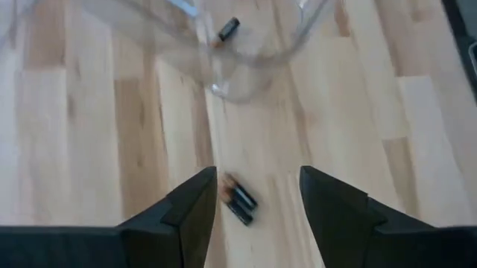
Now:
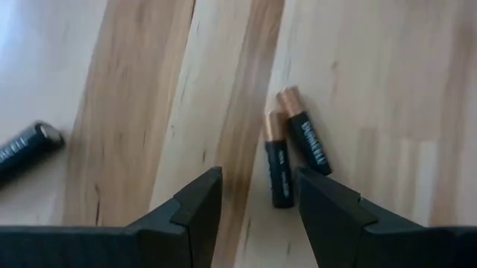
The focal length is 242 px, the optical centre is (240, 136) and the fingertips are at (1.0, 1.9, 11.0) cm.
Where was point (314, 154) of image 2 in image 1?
[247, 201]
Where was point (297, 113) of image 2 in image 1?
[232, 184]
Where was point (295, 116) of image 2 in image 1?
[232, 186]
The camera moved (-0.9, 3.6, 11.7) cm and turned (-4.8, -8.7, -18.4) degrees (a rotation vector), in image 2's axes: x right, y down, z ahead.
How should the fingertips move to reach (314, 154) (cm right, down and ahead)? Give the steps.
Same point in image 1: (247, 201)
Lens distortion: small
With the camera's turn undone = (247, 201) rotated by (4.8, 8.7, 18.4) degrees = (265, 185)
Disparity in x = 265 − 314 = -49 px
Pixels from centre = 265 − 240 = 25 px
Depth = (focal length × move right − pixels from centre × move ahead) ÷ disparity = (242 × (-0.9) − 25 × 11.7) ÷ (-49) = (-217.8 − 292.5) ÷ (-49) = -510.3 ÷ (-49) = 10.4 cm
Right of the camera = (x − centre x) × depth ÷ focal length = (314 − 240) × 10.4 ÷ 242 = 3.2 cm
Down from the camera = (y − centre y) × depth ÷ focal length = (154 − 136) × 10.4 ÷ 242 = 0.8 cm
From the fingertips = (right, down, depth) − fingertips = (3.2, 0.8, 10.4) − (1.0, 1.9, 11.0) = (2.2, -1.1, -0.6) cm
If I closed now, would that point be between the fingertips? maybe
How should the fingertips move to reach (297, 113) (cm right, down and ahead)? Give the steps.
Same point in image 1: (232, 184)
Lens distortion: small
With the camera's turn undone = (232, 184) rotated by (4.8, 8.7, 18.4) degrees = (257, 165)
Disparity in y = 165 − 113 = 52 px
Pixels from centre = 165 − 136 = 29 px
Depth = (focal length × move down − pixels from centre × move ahead) ÷ disparity = (242 × 3.6 − 29 × 11.7) ÷ 52 = (871.2 − 339.3) ÷ 52 = 531.9 ÷ 52 = 10.2 cm
Right of the camera = (x − centre x) × depth ÷ focal length = (297 − 240) × 10.2 ÷ 242 = 2.4 cm
Down from the camera = (y − centre y) × depth ÷ focal length = (113 − 136) × 10.2 ÷ 242 = -1.0 cm
From the fingertips = (right, down, depth) − fingertips = (2.4, -1.0, 10.2) − (1.0, 1.9, 11.0) = (1.4, -2.9, -0.8) cm
If I closed now, would that point be between the fingertips? no
